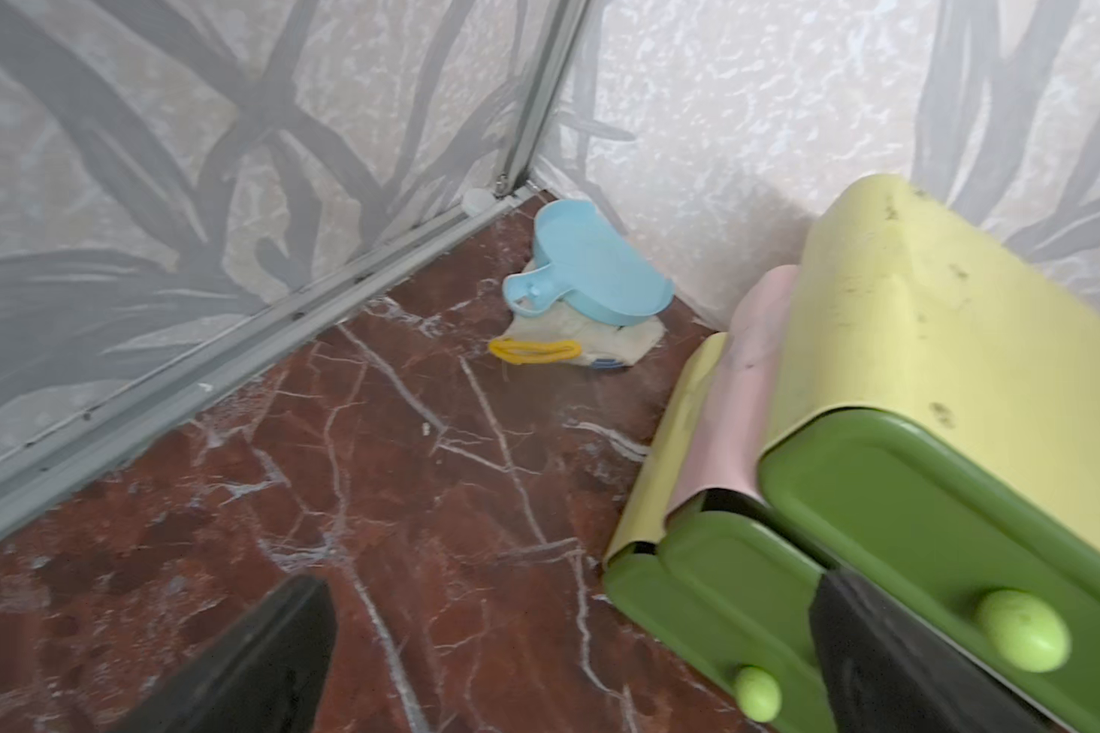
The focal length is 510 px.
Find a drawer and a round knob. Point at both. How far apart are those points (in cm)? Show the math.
Drawer: pixel (871, 492), depth ~ 18.5 cm
Round knob: pixel (1017, 620), depth ~ 17.4 cm
Difference in the image plane ~ 5.8 cm
Depth difference = 18.5 - 17.4 = 1.1 cm
Distance = sqrt(difference in the image plane**2 + depth difference**2) = sqrt(5.8**2 + 1.1**2) = 5.9 cm
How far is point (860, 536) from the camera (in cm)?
19.9
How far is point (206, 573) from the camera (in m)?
0.252
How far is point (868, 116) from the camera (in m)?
0.414
